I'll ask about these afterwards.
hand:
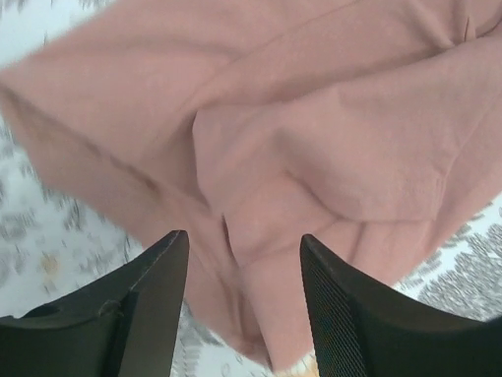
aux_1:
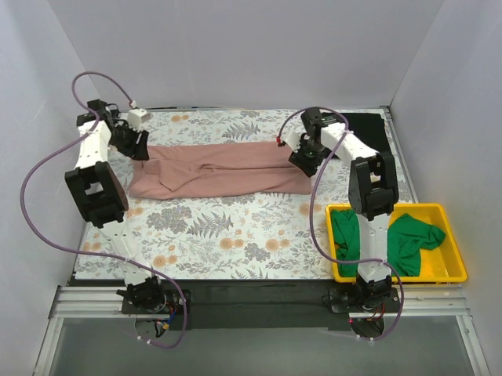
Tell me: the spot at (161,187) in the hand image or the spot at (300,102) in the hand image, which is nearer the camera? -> spot at (300,102) in the hand image
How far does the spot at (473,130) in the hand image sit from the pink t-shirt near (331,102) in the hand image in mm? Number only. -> 100
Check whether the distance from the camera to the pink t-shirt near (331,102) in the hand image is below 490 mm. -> Yes
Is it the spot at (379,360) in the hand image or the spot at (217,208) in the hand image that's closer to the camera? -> spot at (379,360) in the hand image
